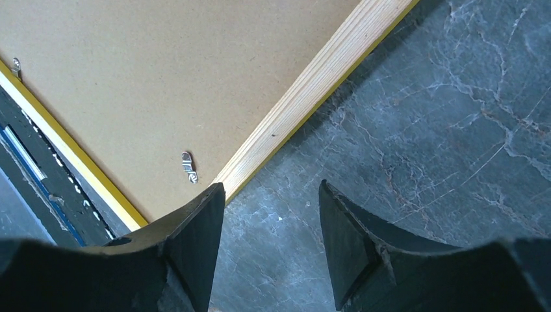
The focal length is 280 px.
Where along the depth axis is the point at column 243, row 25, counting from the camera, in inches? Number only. 5.9
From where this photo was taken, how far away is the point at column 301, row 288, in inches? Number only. 8.1
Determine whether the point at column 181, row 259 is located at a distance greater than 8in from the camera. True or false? false
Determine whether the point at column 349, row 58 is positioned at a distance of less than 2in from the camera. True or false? false
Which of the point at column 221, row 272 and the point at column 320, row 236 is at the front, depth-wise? point at column 320, row 236
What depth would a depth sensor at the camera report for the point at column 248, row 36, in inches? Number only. 5.9
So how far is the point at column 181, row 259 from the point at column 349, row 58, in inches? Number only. 3.8
